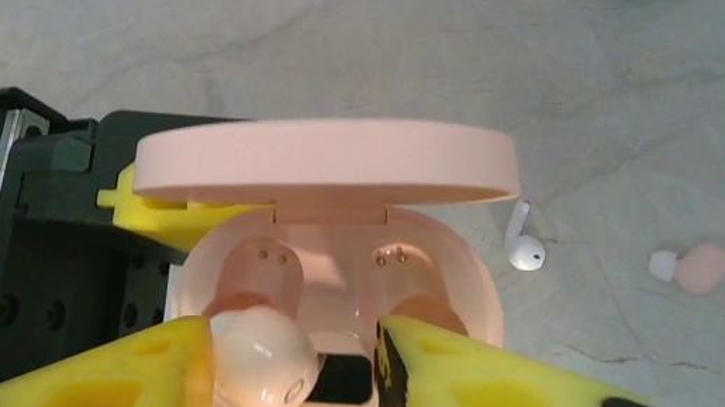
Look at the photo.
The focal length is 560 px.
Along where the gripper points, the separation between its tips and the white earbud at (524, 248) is 0.134m.
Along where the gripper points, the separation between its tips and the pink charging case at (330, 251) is 0.019m.
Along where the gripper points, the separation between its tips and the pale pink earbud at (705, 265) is 0.109m.
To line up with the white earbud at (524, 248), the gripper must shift right.
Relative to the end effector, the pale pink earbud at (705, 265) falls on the right.
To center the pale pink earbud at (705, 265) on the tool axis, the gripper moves 0.169m right and 0.072m down.
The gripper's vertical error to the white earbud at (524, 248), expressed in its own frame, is 0.083m down.
